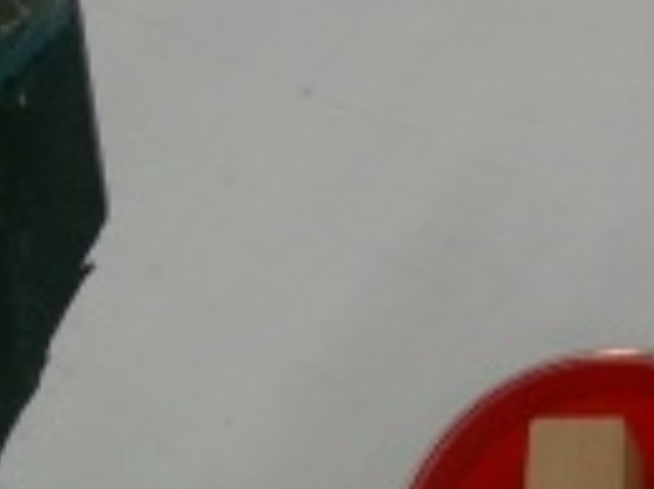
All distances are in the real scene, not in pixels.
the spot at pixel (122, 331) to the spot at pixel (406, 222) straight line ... 7.2cm
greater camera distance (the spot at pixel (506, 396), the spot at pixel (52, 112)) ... The spot at pixel (506, 396)
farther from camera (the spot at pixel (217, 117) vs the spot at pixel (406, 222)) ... The spot at pixel (217, 117)
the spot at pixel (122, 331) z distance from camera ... 26.1cm
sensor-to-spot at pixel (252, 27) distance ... 30.0cm
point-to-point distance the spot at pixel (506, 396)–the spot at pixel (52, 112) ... 12.1cm
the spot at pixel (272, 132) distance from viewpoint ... 27.6cm
